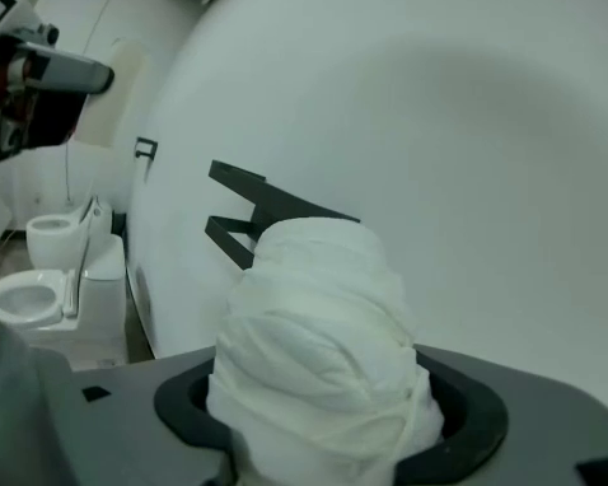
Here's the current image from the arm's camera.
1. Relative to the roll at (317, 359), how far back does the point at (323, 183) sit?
Estimated 16.4 cm.
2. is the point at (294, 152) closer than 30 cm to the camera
yes
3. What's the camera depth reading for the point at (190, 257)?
Estimated at 47.2 cm.
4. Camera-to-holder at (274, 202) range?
About 15.5 cm from the camera.
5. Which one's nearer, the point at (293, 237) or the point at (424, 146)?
The point at (293, 237) is in front.
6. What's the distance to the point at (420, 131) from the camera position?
It's roughly 15.7 cm from the lens.
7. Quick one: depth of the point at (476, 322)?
12.6 cm, roughly.
